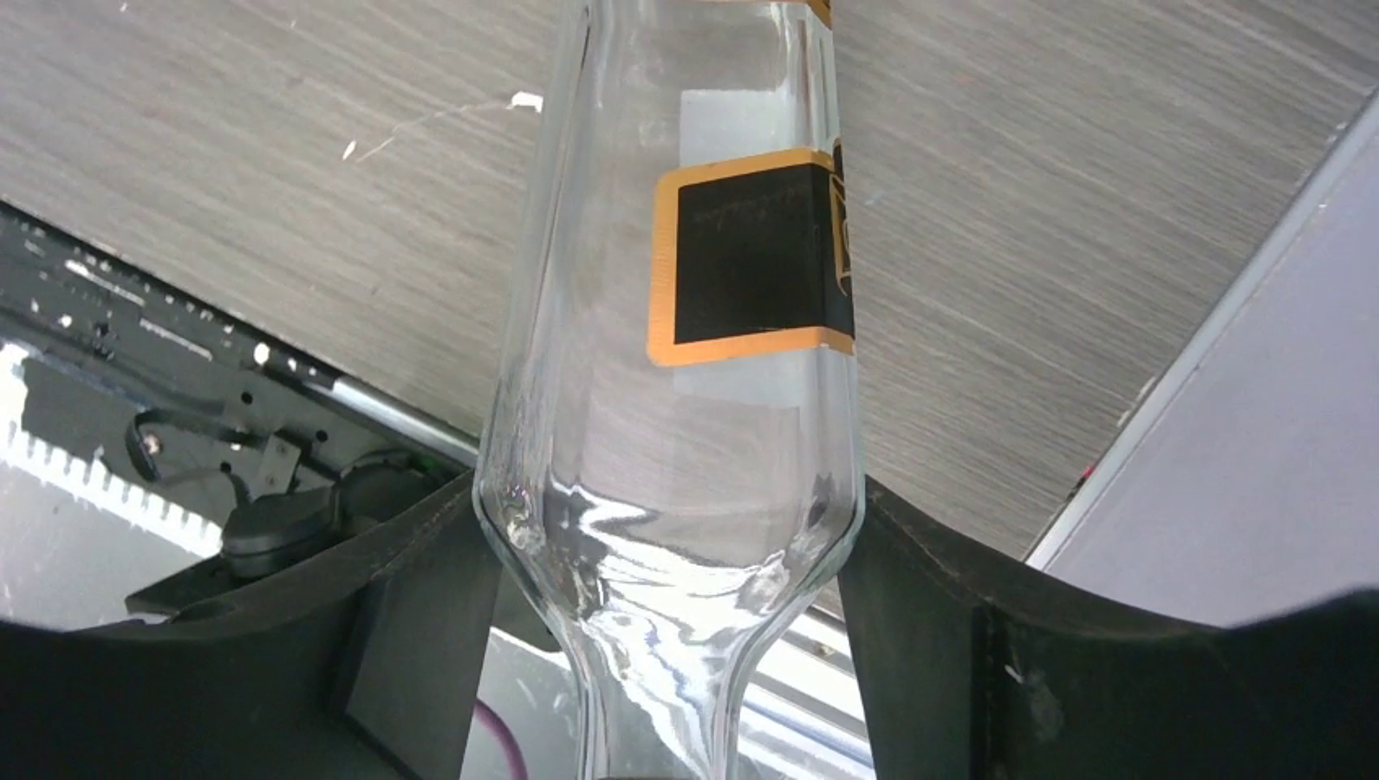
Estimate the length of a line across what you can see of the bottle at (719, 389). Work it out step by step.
Real size: about 6.3 cm
Edges: (498, 389), (856, 389)
Apparent size = 856 - 498 = 358 px
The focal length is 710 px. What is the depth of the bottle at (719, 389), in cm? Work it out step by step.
Distance from the camera = focal length * real size / apparent size = 710 * 6.3 / 358 = 12.5 cm
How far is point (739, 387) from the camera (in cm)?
11.8
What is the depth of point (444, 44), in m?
0.289
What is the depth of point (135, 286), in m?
0.333
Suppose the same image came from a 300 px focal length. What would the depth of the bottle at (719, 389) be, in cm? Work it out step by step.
Distance from the camera = focal length * real size / apparent size = 300 * 6.3 / 358 = 5.3 cm
